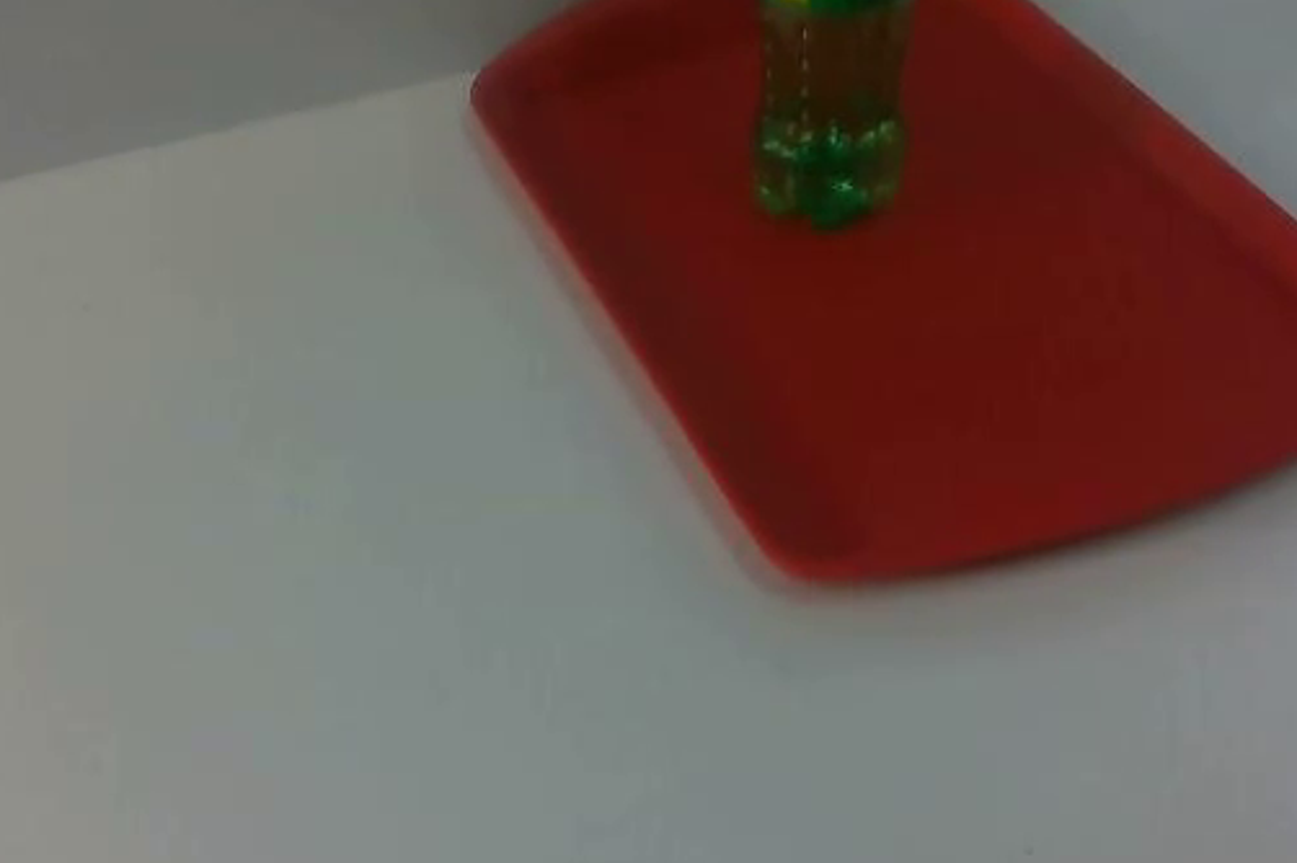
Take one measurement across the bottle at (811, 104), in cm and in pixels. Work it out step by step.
Actual size ≈ 5.3 cm
Edges: (761, 103), (898, 108)
Size in the image = √((898 - 761)² + (108 - 103)²) = 137 px
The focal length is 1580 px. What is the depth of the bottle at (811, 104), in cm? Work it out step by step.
Distance from the camera = focal length · actual size / size in the image = 1580 · 5.3 / 137 = 61.1 cm
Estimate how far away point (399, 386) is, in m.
0.609
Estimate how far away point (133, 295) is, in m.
0.656
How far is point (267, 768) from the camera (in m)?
0.495
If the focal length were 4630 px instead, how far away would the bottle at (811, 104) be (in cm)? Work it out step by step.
Distance from the camera = focal length · actual size / size in the image = 4630 · 5.3 / 137 = 179.1 cm
